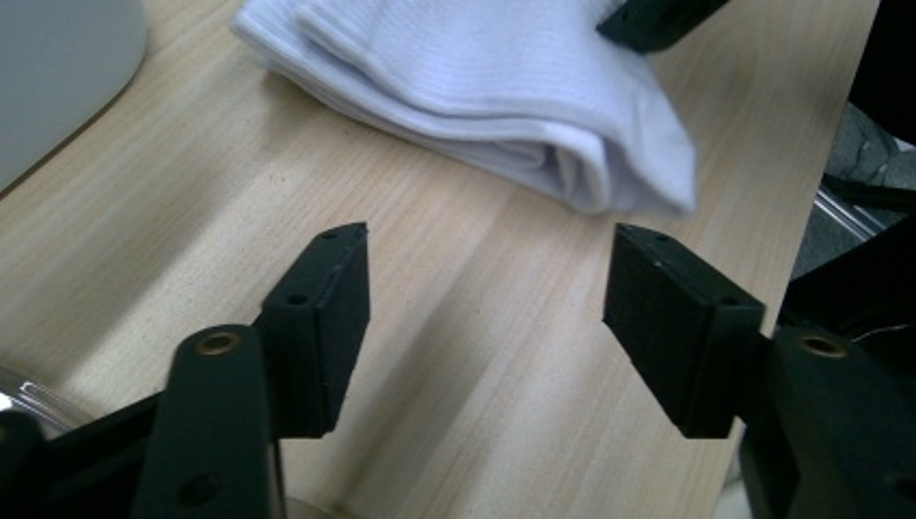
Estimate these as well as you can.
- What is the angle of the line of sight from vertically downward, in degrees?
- 23 degrees.
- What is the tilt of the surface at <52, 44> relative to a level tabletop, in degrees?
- 85 degrees.
